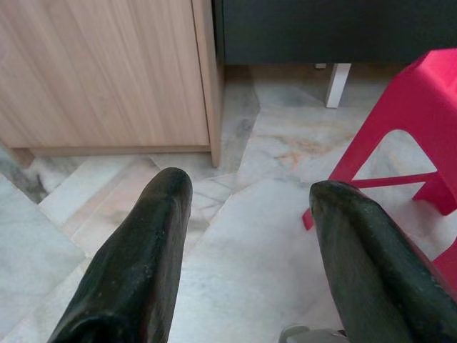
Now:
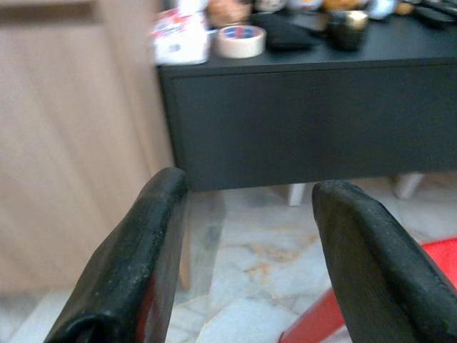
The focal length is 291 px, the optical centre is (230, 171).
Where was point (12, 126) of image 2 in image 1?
out of view
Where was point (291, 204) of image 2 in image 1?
[328, 105]
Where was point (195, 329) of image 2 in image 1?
[221, 198]
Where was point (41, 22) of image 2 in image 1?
out of view
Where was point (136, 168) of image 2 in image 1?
out of view
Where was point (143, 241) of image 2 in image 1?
on the gripper
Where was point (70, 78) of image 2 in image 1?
out of view
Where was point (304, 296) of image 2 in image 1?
hidden
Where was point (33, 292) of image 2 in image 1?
[75, 157]
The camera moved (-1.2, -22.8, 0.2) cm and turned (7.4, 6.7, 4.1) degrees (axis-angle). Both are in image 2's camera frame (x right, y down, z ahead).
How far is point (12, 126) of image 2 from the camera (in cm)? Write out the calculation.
Match in image 1: out of view, so can't triangulate
Depth ≈ 40.8 cm
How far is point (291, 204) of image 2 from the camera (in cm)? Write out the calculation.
Match in image 1: (328, 105)
Lens distortion: small
Without the rotation = (328, 105) rotated by (-7.4, -6.7, -4.1) degrees = (286, 140)
Parallax in y = 140 - 204 = -64 px
Pixels from centre = 140 - 171 = -31 px
Depth = (focal length * move down - pixels from centre * move ahead) / parallax = (291 * (-22.8) - (-31) * 0.2) / (-64) = (-6634.8 - (-6.2)) / (-64) = -6628.6 / (-64) = 103.6 cm
